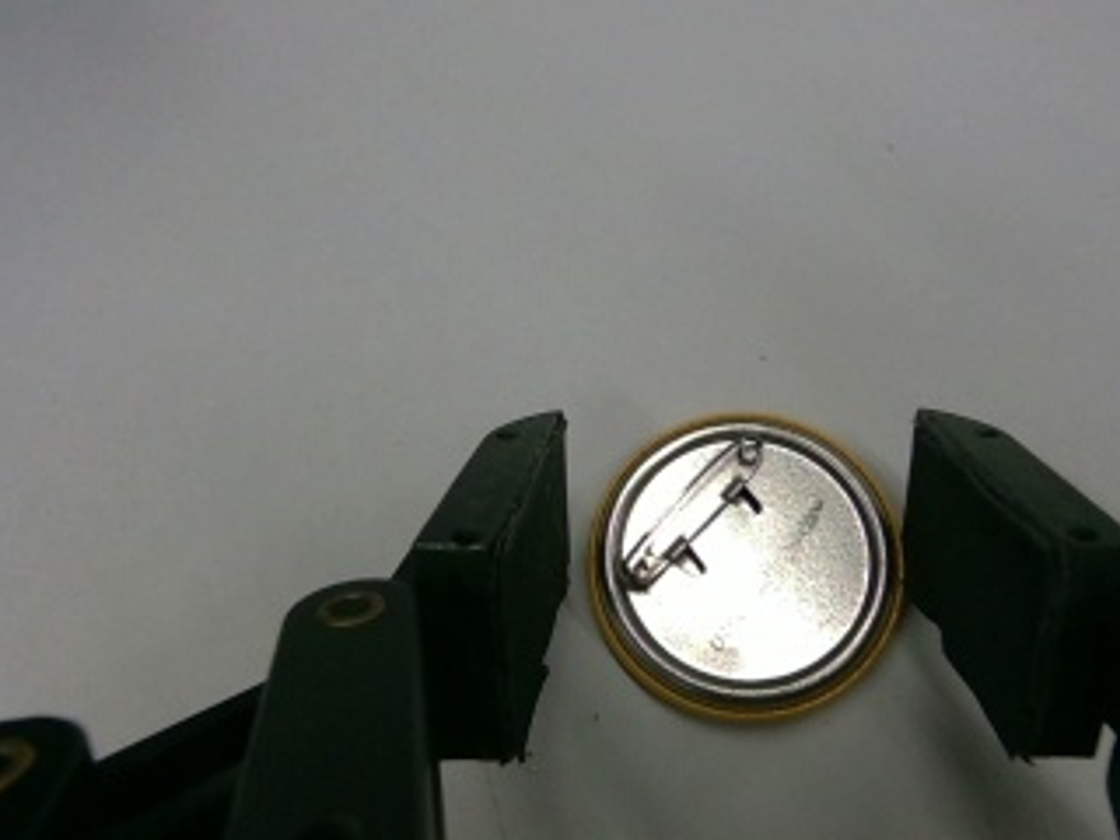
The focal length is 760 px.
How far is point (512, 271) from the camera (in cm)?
13.5
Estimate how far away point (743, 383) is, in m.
0.123
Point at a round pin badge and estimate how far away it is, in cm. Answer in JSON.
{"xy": [743, 554], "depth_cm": 10.6}
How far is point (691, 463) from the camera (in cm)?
11.3
